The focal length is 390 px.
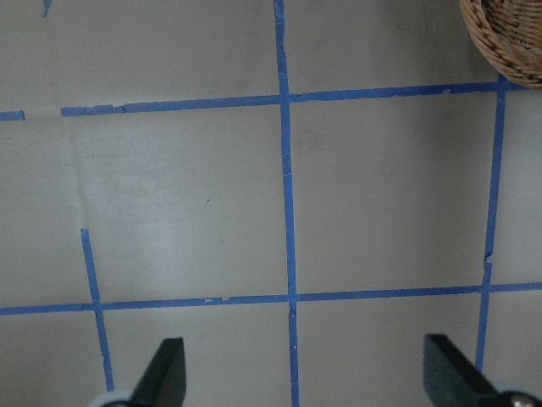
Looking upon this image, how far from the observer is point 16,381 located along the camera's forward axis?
1.714ft

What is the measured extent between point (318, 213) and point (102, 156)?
0.256 meters

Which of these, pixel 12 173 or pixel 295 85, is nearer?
pixel 295 85

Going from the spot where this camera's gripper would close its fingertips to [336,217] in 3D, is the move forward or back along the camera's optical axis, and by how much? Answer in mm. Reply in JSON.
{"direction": "forward", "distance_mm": 302}

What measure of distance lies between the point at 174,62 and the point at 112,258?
0.242 m

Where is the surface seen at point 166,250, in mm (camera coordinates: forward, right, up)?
(474, -128, -57)

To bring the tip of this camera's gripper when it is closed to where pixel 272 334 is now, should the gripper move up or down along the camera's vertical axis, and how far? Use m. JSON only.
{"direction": "down", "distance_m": 0.108}

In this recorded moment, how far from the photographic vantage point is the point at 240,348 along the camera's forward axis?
505mm

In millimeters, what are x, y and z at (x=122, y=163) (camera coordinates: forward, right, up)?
(449, -171, 46)

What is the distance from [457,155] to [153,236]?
363mm

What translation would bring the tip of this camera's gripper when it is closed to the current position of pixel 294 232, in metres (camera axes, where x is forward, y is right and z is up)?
(0.307, 0.014, 0.023)

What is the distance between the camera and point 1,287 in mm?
489

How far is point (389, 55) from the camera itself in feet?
1.373

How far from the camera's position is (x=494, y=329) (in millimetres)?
496

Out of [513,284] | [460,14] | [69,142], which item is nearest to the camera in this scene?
[460,14]

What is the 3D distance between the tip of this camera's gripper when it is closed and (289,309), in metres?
0.340

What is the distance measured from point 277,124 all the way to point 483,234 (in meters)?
0.276

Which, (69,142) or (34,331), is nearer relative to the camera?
(69,142)

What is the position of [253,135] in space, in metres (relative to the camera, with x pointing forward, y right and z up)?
(0.440, -0.021, 0.076)

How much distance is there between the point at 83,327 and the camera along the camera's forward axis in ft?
1.644

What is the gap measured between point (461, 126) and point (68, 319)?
20.70 inches

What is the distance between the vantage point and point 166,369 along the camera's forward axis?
0.123 m

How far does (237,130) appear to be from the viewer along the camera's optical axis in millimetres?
439

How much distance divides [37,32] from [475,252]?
55.1 centimetres

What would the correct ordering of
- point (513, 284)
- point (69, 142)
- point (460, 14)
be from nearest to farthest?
1. point (460, 14)
2. point (69, 142)
3. point (513, 284)

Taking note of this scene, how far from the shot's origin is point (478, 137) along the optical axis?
17.26 inches

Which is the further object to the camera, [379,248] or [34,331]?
[34,331]
